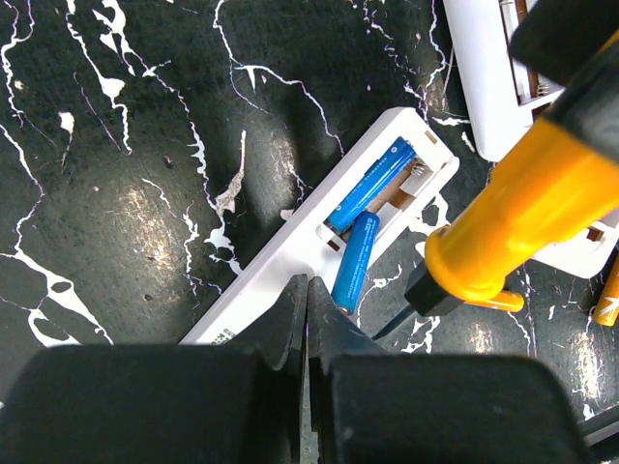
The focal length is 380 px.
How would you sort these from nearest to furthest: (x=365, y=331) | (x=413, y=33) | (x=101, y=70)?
(x=101, y=70)
(x=413, y=33)
(x=365, y=331)

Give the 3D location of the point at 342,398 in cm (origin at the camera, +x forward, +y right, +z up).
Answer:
(3.1, 0.3, -1.3)

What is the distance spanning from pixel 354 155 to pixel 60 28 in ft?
0.375

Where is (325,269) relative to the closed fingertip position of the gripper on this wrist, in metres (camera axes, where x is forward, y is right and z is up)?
(0.005, 0.008, 0.006)

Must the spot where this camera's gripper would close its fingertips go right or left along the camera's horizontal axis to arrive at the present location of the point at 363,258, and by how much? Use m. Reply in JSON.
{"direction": "right", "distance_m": 0.022}

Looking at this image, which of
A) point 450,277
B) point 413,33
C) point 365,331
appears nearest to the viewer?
point 450,277

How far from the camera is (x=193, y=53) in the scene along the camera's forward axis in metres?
0.142

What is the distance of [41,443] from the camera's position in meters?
0.029

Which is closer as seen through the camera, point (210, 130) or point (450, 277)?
point (450, 277)

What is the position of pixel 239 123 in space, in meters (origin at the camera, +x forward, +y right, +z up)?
(0.151, -0.029, 0.045)

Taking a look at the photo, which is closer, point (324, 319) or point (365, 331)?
point (324, 319)

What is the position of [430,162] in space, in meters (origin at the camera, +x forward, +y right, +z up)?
(0.152, 0.048, 0.029)

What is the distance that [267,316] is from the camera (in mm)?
99

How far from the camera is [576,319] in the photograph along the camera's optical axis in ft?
0.715

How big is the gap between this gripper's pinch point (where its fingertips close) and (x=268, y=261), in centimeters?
1.7

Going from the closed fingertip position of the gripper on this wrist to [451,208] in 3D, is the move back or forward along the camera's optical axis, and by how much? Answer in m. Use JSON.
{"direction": "forward", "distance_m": 0.032}

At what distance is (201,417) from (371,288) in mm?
159

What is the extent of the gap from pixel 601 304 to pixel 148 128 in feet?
0.827

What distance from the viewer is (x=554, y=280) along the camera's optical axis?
0.679 ft

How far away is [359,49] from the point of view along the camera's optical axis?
0.505 ft

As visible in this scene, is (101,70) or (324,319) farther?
(101,70)

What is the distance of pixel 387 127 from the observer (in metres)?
0.144

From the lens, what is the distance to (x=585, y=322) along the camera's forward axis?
220mm

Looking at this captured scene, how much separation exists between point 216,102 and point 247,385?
0.440ft

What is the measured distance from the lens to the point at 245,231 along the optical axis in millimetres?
163

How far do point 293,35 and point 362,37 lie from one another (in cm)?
2.8
